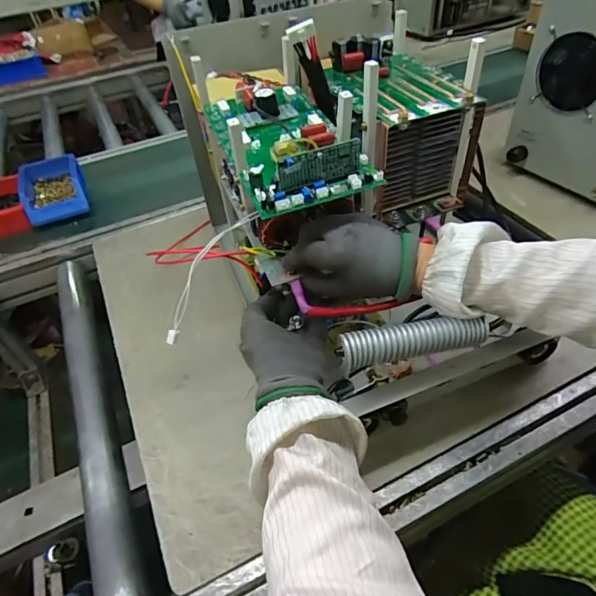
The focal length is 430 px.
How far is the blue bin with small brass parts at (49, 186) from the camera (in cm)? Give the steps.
Edges: (19, 199), (84, 182)
Actual size ≈ 13.3 cm
Apparent size = √((84 - 19)² + (199 - 182)²) = 67 px
Distance from the camera = focal length · actual size / apparent size = 430 · 13.3 / 67 = 85.4 cm
